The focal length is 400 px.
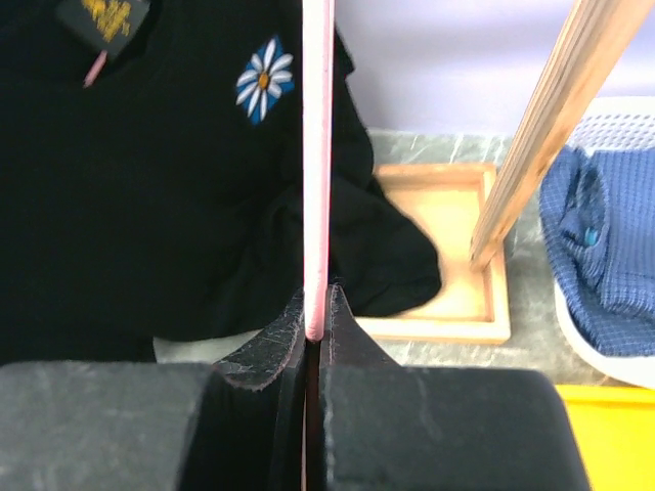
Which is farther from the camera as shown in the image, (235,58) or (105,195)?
(235,58)

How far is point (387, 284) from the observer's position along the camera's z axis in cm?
53.2

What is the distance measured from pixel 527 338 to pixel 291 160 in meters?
0.375

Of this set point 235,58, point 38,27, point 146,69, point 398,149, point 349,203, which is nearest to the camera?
point 38,27

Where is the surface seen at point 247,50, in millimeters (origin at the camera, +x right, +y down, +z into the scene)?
(-86, -186, 386)

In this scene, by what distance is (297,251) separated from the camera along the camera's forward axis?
456 millimetres

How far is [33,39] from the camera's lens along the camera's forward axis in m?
0.229

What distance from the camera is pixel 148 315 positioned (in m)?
0.377

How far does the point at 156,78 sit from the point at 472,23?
0.369 m

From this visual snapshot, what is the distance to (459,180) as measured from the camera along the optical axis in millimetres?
568

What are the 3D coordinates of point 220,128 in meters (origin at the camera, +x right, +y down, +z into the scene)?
(-0.115, -0.114, 0.398)

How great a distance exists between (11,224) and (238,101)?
0.771 ft

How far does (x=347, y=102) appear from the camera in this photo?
50.4 centimetres

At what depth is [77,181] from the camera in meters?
0.275

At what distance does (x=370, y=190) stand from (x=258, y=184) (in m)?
0.154

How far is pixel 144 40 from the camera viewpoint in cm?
28.3

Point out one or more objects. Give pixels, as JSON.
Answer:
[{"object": "pink hanger", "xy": [317, 153]}]

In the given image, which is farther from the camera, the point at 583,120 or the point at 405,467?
the point at 583,120
